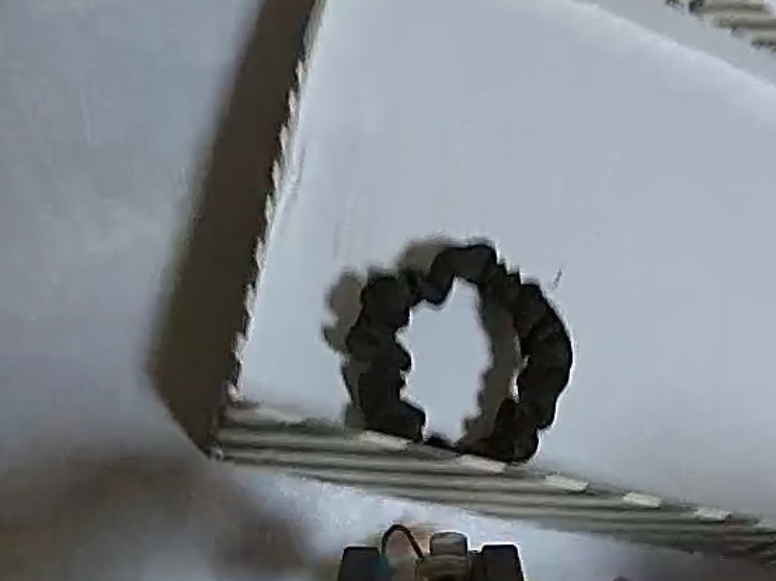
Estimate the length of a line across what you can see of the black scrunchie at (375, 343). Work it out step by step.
Actual size: about 5.8 cm
Edges: (359, 318), (570, 371)
Size in the image = sqrt((570 - 359)^2 + (371 - 318)^2) = 218 px
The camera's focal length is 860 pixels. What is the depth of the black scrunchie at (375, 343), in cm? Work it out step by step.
Distance = focal length * actual size / size in the image = 860 * 5.8 / 218 = 22.9 cm
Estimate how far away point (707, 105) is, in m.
0.332
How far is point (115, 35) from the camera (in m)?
0.248
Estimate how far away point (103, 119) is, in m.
0.232
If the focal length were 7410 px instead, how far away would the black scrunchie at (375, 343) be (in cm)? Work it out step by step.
Distance = focal length * actual size / size in the image = 7410 * 5.8 / 218 = 197.1 cm
